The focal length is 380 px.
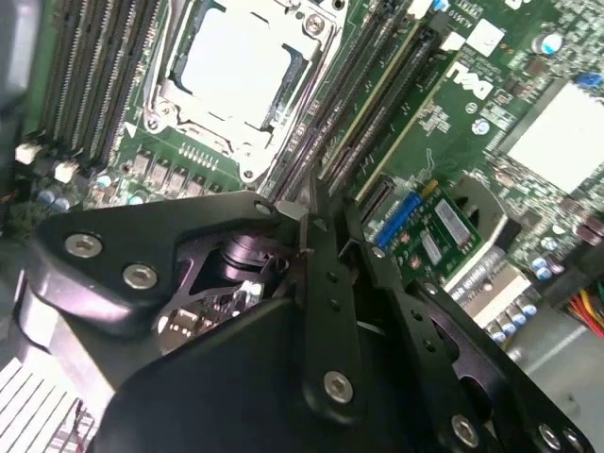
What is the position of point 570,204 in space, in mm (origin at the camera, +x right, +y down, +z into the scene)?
(153, -11, 209)

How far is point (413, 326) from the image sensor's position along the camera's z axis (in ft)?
0.300

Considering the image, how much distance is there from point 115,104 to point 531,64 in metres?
0.205

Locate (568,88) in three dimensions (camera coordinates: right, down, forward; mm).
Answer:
(126, -64, 174)

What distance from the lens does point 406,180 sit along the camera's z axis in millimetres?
207

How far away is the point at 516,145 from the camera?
18.7 cm

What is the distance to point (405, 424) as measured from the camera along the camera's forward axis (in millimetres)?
70

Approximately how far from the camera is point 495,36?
0.561ft

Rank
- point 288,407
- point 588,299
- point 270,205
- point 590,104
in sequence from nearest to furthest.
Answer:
1. point 288,407
2. point 270,205
3. point 590,104
4. point 588,299

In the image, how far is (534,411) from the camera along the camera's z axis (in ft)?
0.284

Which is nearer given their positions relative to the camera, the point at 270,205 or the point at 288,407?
the point at 288,407

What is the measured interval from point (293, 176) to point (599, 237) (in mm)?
174

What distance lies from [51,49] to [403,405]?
8.41 inches

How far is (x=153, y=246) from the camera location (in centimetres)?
7.9

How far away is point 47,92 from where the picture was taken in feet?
0.617

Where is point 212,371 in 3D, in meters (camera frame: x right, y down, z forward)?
(-0.015, 0.025, 0.064)

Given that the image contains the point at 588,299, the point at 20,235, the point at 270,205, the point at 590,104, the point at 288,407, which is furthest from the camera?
the point at 20,235

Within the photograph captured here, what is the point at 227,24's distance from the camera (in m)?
0.167

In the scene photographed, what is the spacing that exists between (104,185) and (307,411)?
7.49 inches

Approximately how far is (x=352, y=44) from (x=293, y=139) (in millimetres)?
53

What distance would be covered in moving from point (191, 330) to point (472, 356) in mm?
189

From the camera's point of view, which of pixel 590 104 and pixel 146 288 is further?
pixel 590 104
